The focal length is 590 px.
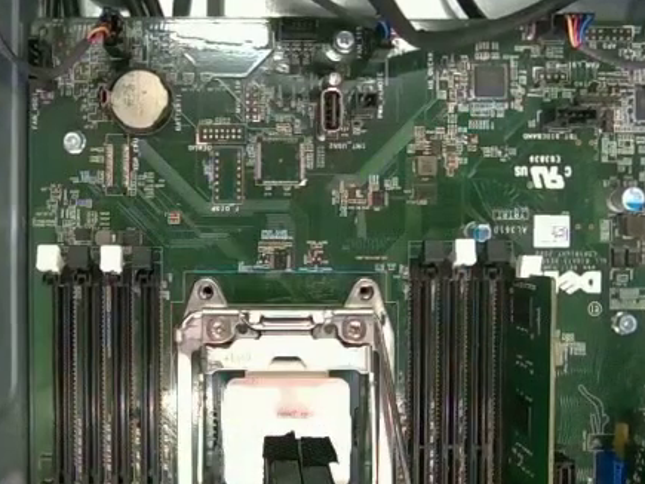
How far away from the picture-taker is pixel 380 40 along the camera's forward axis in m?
0.209

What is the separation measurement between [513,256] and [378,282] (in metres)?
0.049

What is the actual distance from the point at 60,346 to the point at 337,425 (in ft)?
0.328

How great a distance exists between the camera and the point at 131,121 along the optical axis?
19.5cm

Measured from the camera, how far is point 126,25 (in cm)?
20.0

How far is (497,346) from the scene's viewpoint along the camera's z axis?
0.212 metres

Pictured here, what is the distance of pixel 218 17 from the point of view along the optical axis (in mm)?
204

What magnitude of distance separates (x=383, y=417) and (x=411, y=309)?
0.040m

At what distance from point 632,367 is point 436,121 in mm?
113

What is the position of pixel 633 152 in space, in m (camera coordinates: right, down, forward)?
(0.111, -0.032, 0.220)

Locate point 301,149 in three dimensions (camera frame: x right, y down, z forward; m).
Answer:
(-0.008, -0.033, 0.208)

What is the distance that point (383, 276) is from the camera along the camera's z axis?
21.2 centimetres

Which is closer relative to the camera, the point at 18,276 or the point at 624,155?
the point at 18,276

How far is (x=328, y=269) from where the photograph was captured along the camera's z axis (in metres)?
0.210

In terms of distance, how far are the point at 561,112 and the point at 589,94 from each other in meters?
0.016

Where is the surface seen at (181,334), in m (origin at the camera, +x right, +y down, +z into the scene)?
(-0.049, 0.032, 0.202)

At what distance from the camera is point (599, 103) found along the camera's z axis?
0.714 feet

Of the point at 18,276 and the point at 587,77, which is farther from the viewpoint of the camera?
the point at 587,77

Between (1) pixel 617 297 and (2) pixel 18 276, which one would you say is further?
(1) pixel 617 297

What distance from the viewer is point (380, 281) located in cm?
21.2

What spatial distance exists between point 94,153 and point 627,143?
0.191 metres
